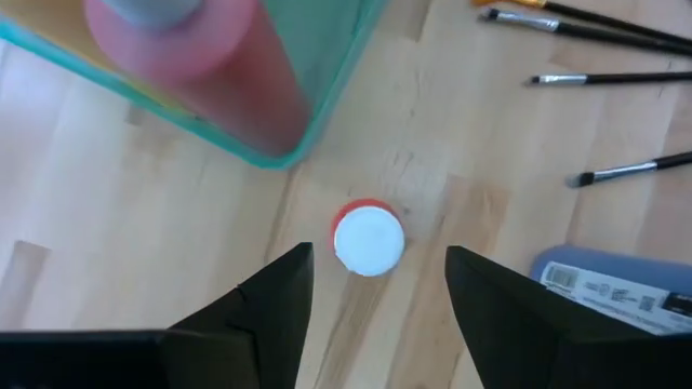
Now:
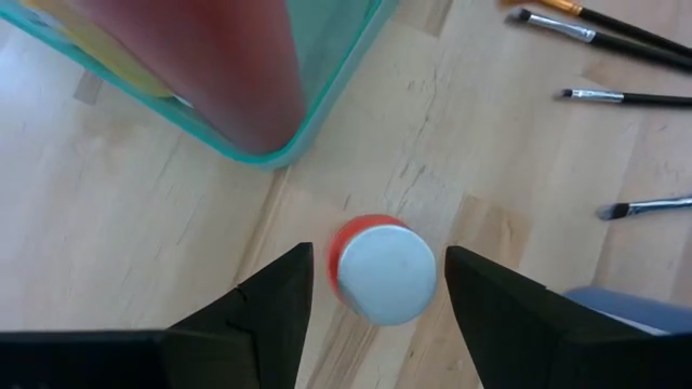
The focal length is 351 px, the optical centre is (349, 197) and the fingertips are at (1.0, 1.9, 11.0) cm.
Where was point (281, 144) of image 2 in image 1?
[292, 147]
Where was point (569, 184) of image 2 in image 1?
[540, 159]
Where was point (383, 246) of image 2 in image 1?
[363, 223]
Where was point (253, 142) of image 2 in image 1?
[270, 147]
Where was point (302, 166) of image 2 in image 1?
[312, 162]
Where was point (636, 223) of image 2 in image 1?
[602, 188]
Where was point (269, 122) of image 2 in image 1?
[280, 133]
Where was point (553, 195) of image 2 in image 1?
[527, 169]
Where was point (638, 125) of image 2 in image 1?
[601, 102]
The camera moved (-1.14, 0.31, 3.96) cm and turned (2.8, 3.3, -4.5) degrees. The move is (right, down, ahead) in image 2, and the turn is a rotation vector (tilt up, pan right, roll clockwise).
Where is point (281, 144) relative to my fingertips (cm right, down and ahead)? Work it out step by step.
Match in image 1: (292, 147)
Lens distortion: small
With the camera's turn undone = (292, 147) rotated by (-2.8, -3.3, 4.5) degrees = (275, 159)
Shift in y = 159 - 144 = 15 px
Pixels from centre = 159 - 197 = -38 px
Depth = (focal length * move down - pixels from centre * move ahead) / shift = (351 * 0.31 - (-38) * 3.96) / 15 = (108.81 - (-150.48)) / 15 = 259.29 / 15 = 17.3 cm
Right of the camera = (x - centre x) * depth / focal length = (281 - 349) * 17.3 / 351 = -3.4 cm
Down from the camera = (y - centre y) * depth / focal length = (144 - 197) * 17.3 / 351 = -2.6 cm
Offset = (right, down, depth) - fingertips = (-3.4, -2.6, 17.3) - (1.0, 1.9, 11.0) = (-4.4, -4.5, 6.3) cm
If I closed now, would that point be between the fingertips? no
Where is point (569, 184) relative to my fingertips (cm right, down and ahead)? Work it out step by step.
Match in image 1: (540, 159)
Lens distortion: small
With the camera's turn undone = (540, 159) rotated by (-2.8, -3.3, 4.5) degrees = (516, 191)
Shift in x = 516 - 569 = -53 px
Pixels from centre = 516 - 349 = 167 px
Depth = (focal length * move right - pixels from centre * move ahead) / shift = (351 * (-1.14) - 167 * 3.96) / (-53) = (-400.14 - 661.32) / (-53) = -1061.46 / (-53) = 20.0 cm
Right of the camera: about 12.7 cm
Down from the camera: about -0.8 cm
Offset = (right, down, depth) - fingertips = (12.7, -0.8, 20.0) - (1.0, 1.9, 11.0) = (11.7, -2.7, 9.0) cm
If I closed now, would that point be between the fingertips? no
